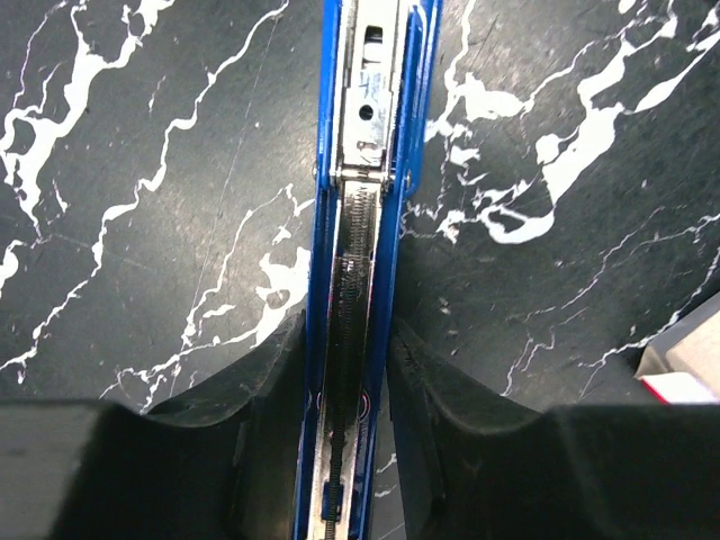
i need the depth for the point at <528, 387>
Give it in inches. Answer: 5.9 in
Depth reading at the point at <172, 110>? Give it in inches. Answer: 5.7 in
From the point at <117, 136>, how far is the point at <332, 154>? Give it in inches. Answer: 3.3 in
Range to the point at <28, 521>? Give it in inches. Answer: 1.1 in
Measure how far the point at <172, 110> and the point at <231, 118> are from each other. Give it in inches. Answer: 0.8 in
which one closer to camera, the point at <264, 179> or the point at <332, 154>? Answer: the point at <332, 154>
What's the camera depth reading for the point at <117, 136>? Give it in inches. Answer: 5.9 in
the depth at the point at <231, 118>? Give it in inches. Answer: 5.6 in
